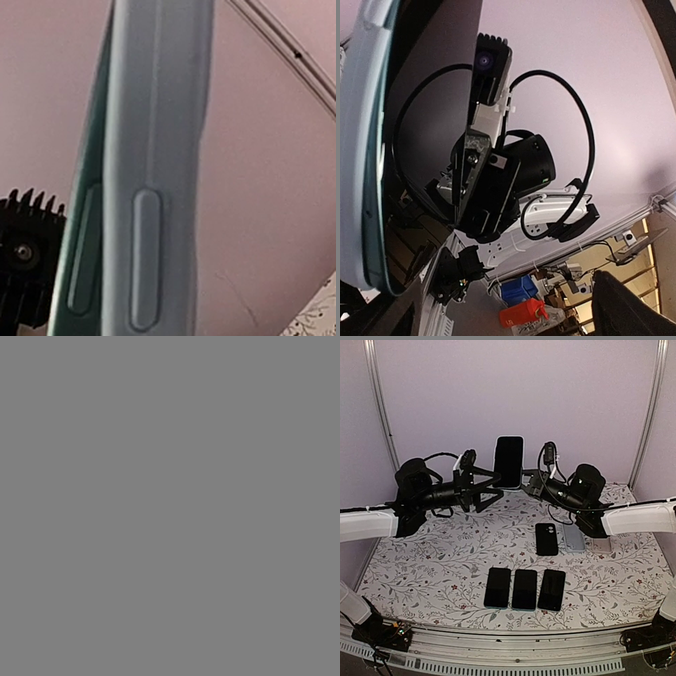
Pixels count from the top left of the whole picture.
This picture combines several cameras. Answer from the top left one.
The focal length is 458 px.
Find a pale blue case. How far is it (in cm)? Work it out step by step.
Position in the image: (150, 204)
Opposite edges: (104, 198), (196, 203)
Apparent size = √((196 − 104)² + (203 − 198)²) = 92 px
Real size ≈ 1.0 cm
Depth = focal length × real size ÷ apparent size = 458 × 1.0 ÷ 92 = 5.0 cm
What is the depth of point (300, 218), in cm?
74.2
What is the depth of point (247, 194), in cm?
72.5
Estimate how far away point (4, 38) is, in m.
0.656
